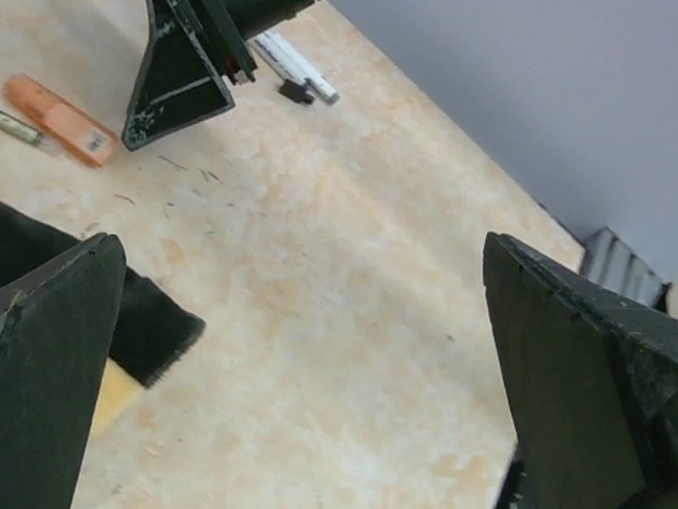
How far does the hand have to reach forward to get level with the marker, in meters? Tell me briefly. -> Roughly 0.213 m.
Where does the marker sit laterally compared with the fingertips, in meters? Tell me briefly. -> 0.164 m to the left, more or less.
